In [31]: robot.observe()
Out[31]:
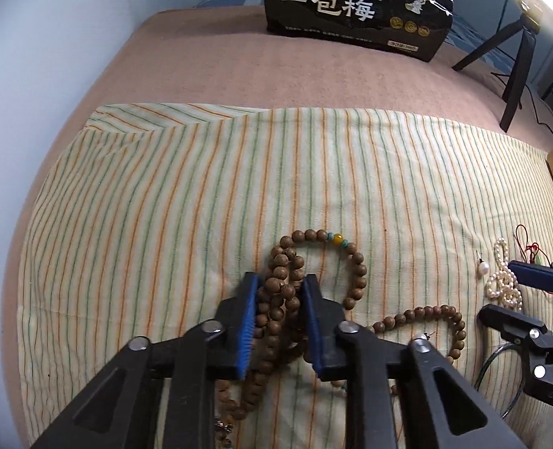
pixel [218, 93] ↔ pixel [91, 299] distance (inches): 7.2
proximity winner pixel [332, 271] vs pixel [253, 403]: pixel [253, 403]
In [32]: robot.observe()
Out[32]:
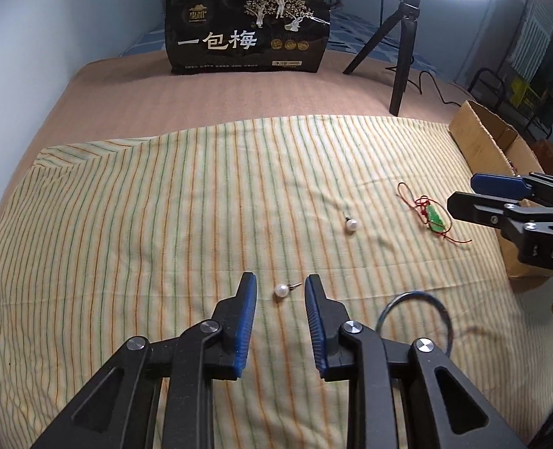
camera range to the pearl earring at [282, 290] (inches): 5.7
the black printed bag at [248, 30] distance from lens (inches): 10.2
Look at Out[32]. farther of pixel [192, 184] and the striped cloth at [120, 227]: pixel [192, 184]
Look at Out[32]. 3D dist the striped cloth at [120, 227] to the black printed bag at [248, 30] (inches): 11.9
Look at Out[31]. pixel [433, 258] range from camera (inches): 4.9
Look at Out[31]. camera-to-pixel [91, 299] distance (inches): 4.4
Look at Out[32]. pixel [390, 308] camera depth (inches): 5.8
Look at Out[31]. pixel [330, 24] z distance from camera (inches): 8.3
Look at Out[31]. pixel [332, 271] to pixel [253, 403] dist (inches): 3.2
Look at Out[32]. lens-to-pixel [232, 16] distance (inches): 9.3
